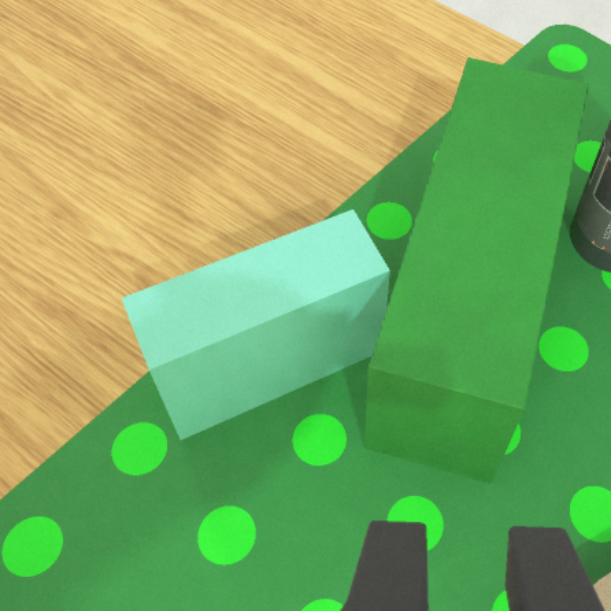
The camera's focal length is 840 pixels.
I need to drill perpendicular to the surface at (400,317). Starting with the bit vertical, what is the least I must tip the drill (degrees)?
About 0°.
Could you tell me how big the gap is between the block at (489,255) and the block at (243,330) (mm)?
About 4 millimeters.
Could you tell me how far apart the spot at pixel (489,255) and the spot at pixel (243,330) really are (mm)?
About 93 millimeters.
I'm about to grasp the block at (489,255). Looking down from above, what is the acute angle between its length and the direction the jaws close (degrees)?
About 77°.
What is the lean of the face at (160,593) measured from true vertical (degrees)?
About 90°.
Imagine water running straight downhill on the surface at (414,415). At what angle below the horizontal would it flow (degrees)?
About 90°.
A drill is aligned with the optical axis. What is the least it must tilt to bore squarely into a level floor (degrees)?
About 30°.
